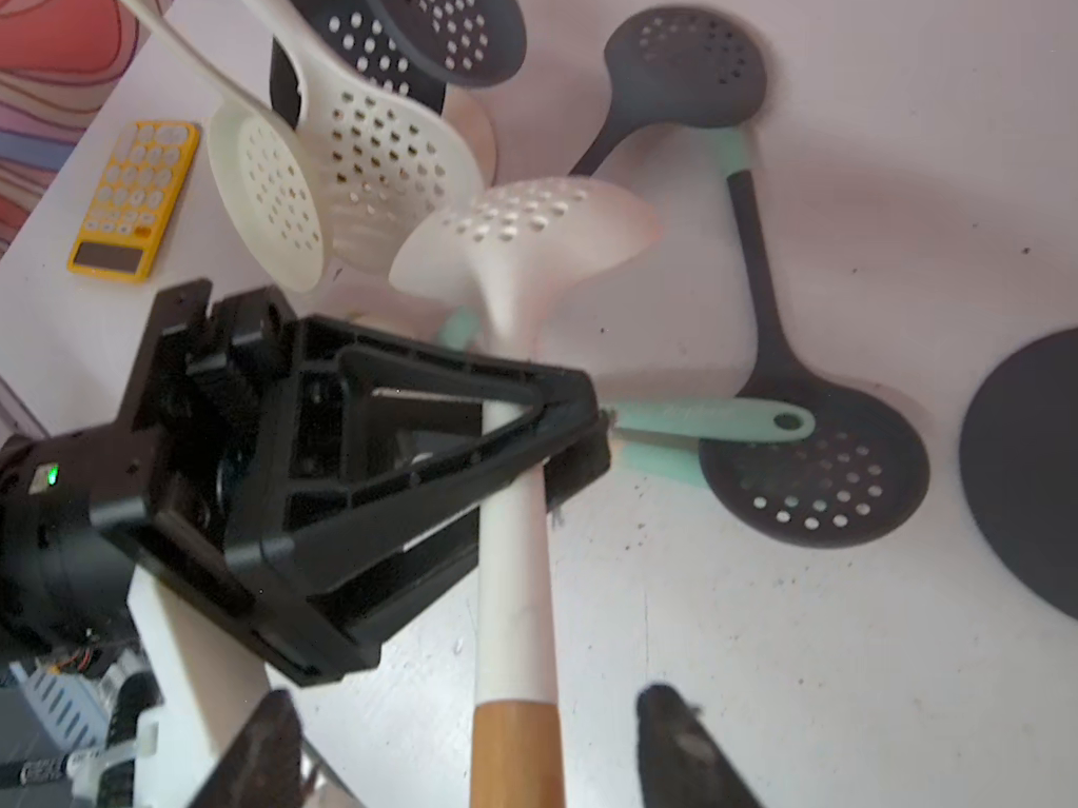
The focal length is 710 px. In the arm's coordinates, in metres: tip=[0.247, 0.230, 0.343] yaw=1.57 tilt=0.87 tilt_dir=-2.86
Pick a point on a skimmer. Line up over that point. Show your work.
Skimmer: at (526, 231)
Where the gripper would land: (551, 688)
Error right in the picture: about -0.010 m
Error up in the picture: about 0.114 m
Picture right, in the arm's axes = (cos(yaw), sin(yaw)) = (cos(1.57), sin(1.57)) = (0.001, 1.000)
Picture up, in the arm's axes = (-sin(yaw), cos(yaw)) = (-1.000, 0.001)
Move = error right * picture right + error up * picture up = -0.010 * (0.001, 1.000) + 0.114 * (-1.000, 0.001) = (-0.114, -0.010) m
Goal = tip + move = (0.247, 0.230) + (-0.114, -0.010) = (0.133, 0.220) m
Length of the move = sqrt((-0.114)^2 + (-0.010)^2) = 0.114 m
Already lined up (within 0.02 m)? 0.114 >= 0.02, so no
